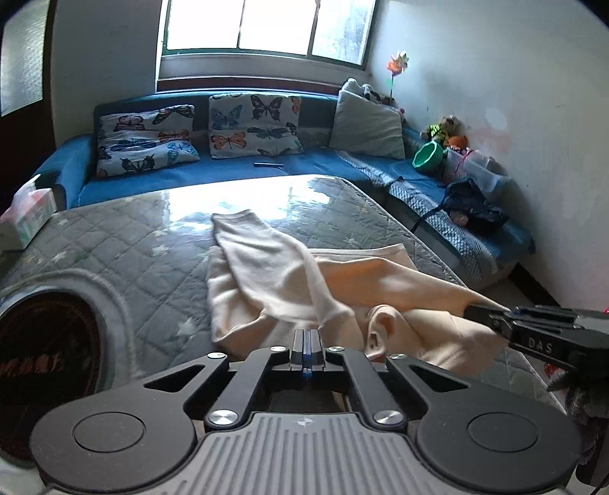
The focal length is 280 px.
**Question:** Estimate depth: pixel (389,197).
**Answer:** Pixel (389,197) has a depth from the camera of 161cm.

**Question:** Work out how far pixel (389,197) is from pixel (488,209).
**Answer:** Measured point to point, pixel (389,197) and pixel (488,209) are 60cm apart.

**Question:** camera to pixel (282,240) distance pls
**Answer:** The camera sees pixel (282,240) at a depth of 38cm.

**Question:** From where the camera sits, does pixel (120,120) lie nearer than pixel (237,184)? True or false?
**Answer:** False.

